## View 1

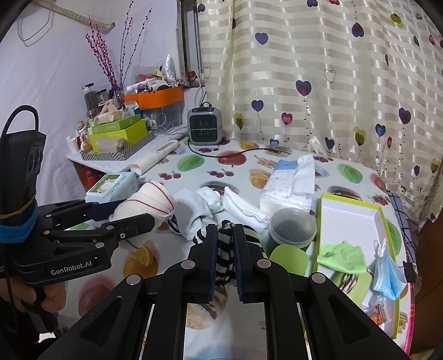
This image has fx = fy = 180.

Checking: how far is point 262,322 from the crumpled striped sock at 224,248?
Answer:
14.9 cm.
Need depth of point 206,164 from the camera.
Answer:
50.8 cm.
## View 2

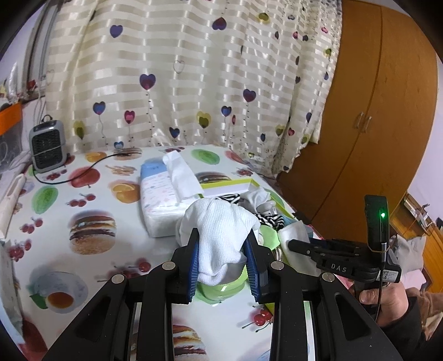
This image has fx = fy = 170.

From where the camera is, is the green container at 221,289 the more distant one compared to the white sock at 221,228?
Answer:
Yes.
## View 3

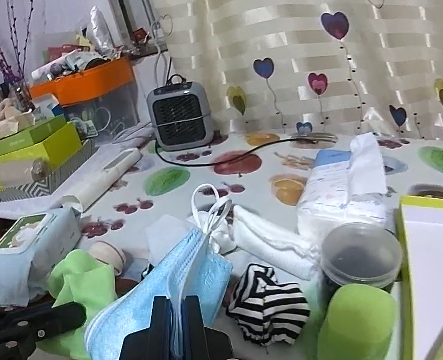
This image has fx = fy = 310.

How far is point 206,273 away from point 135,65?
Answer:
83.5 cm.
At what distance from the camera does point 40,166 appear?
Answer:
59.5 cm.
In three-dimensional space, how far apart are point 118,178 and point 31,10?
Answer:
73.6 cm.
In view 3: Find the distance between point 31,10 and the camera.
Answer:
78.6 cm.
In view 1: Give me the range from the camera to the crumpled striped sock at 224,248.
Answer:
11.5 cm.
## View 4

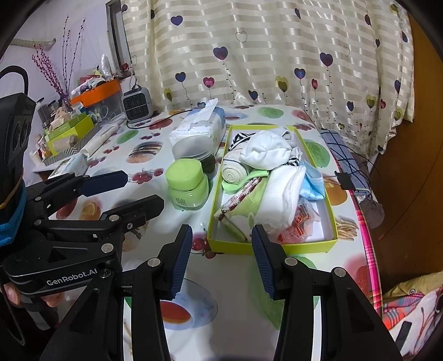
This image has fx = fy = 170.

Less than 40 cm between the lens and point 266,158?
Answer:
Yes.
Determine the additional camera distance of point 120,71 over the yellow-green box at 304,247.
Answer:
48.4 cm.
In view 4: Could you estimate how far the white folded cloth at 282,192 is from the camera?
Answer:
19.2 cm.
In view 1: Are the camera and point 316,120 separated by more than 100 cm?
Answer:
No.
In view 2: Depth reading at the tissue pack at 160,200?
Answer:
23.7 cm.
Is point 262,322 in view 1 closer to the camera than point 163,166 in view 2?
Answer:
Yes.
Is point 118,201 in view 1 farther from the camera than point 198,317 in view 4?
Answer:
Yes.
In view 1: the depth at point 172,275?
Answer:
6.9 cm.
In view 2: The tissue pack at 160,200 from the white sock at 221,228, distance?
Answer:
15.9 cm.
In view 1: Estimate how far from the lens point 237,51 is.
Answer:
54.5 cm.
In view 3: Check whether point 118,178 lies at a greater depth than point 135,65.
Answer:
No.
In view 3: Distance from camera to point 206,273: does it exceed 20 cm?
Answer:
No.
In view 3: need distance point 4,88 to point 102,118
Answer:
60.0 cm.
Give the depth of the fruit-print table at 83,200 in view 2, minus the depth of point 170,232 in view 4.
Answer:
4.0 cm.
